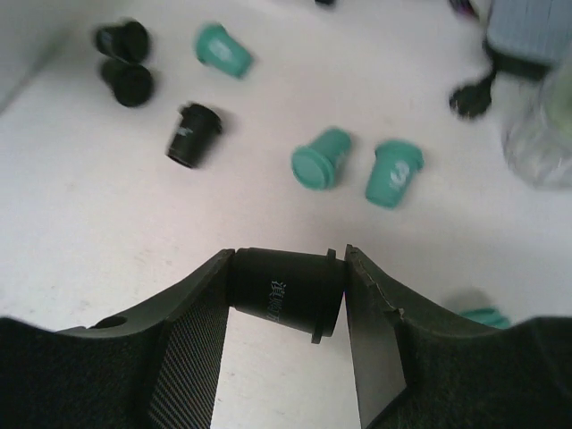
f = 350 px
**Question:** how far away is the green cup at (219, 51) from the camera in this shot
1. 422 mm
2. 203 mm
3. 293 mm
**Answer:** 3

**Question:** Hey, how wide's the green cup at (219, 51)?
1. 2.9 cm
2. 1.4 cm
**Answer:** 1

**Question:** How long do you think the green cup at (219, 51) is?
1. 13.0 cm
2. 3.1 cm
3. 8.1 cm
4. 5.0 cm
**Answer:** 4

